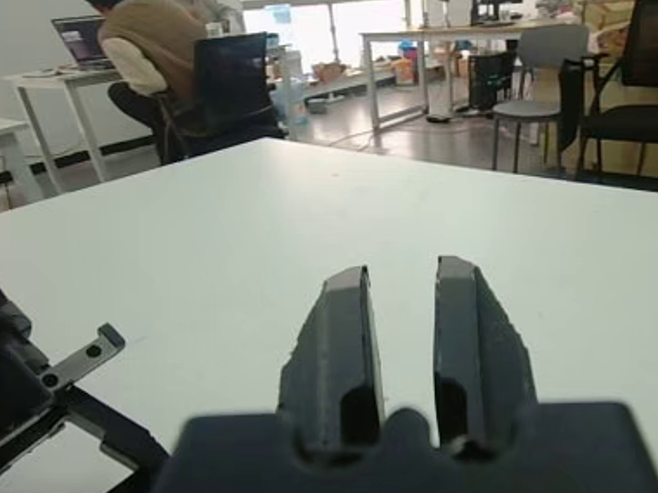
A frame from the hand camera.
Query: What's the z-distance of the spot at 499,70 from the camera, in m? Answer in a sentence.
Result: Seen from the camera, the spot at 499,70 lies at a depth of 3.529 meters.
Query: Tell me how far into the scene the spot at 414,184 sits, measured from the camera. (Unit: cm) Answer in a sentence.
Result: Seen from the camera, the spot at 414,184 lies at a depth of 65.5 centimeters.
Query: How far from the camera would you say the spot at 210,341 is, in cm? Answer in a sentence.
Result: The z-distance from the camera to the spot at 210,341 is 38.7 centimeters.
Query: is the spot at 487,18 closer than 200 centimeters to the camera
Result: no
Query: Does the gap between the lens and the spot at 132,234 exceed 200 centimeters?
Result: no
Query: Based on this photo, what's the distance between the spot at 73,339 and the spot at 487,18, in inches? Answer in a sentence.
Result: The spot at 73,339 and the spot at 487,18 are 150.6 inches apart.
